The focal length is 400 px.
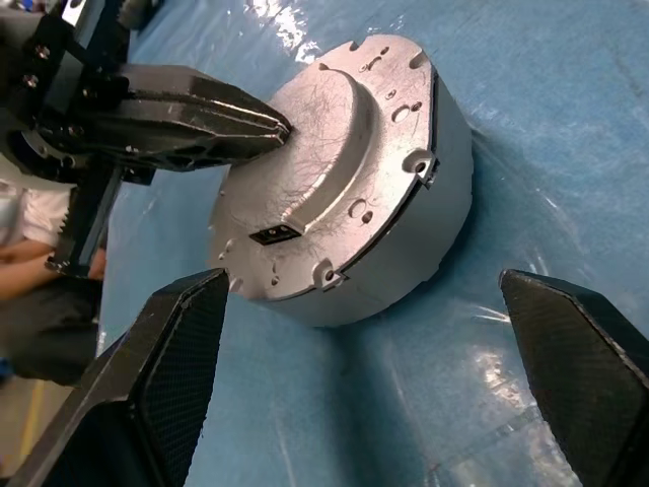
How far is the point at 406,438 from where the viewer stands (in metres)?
0.113

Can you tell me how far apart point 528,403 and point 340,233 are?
0.062 meters

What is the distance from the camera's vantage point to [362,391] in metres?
0.126

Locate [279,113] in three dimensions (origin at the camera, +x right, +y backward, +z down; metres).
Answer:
(-0.012, -0.117, -0.039)

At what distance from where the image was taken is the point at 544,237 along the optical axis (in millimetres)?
109

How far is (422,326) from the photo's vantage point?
12.1cm

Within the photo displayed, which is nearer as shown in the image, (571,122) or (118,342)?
(118,342)

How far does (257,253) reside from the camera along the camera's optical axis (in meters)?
0.117

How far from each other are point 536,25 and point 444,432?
134 mm

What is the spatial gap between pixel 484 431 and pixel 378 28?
178mm

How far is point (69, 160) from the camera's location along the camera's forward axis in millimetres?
148

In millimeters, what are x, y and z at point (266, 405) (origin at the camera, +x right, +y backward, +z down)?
(-20, -149, 60)

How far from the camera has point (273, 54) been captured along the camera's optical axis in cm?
25.6

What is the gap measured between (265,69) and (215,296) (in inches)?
8.09

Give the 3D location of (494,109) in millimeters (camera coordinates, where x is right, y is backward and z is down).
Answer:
(57, -131, -45)

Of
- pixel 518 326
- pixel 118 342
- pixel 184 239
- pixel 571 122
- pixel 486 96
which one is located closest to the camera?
pixel 118 342

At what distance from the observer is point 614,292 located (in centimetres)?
9.4

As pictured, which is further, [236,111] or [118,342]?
[236,111]

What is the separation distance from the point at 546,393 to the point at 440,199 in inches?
1.88

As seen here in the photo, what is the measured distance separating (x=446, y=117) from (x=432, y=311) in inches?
2.21

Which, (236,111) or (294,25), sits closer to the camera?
(236,111)

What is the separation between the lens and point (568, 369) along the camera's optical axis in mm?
71

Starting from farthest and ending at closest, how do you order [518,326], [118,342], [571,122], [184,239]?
[184,239] > [571,122] > [518,326] > [118,342]
